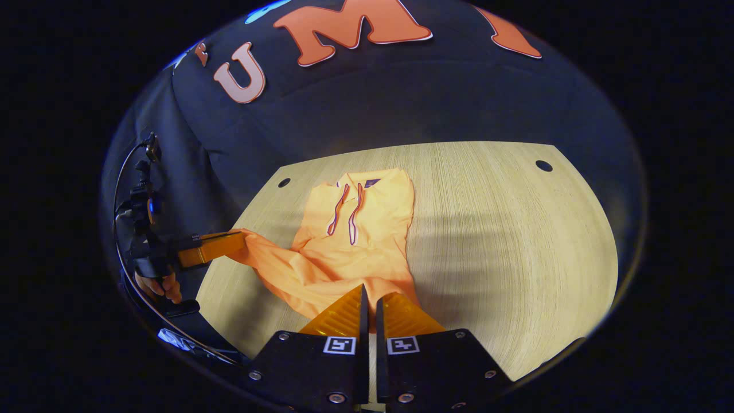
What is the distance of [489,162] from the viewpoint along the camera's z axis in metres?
0.37

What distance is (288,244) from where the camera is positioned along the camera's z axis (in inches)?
14.30

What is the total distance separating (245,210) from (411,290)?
0.59m

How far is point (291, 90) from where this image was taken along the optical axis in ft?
1.32

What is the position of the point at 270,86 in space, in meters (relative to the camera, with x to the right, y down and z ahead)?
(-0.308, -0.443, 0.385)

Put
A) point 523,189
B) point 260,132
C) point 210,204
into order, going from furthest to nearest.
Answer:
point 210,204 → point 260,132 → point 523,189

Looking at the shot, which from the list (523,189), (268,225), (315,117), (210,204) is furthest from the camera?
(210,204)

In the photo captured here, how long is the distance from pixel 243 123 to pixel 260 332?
0.78m

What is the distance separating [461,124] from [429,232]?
1.226ft

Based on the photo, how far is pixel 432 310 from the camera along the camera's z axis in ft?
0.66

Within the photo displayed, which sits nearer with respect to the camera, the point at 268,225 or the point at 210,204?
the point at 268,225

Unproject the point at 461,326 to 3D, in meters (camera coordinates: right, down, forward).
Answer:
(0.120, 0.168, 0.169)

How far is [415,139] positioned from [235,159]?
740mm

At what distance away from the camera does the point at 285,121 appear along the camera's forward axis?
1.702 feet

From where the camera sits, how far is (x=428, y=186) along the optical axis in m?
0.38

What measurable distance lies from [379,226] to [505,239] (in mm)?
219

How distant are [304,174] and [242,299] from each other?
1.583 feet

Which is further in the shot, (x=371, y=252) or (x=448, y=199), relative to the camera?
(x=448, y=199)

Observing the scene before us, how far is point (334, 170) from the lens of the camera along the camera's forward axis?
54.8 centimetres

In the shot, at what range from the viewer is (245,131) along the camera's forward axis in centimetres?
55.5

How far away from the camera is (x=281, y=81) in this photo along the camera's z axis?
1.213 feet

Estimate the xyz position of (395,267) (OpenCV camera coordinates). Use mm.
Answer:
(39, 93, 255)

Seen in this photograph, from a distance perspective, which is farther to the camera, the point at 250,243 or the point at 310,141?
the point at 310,141
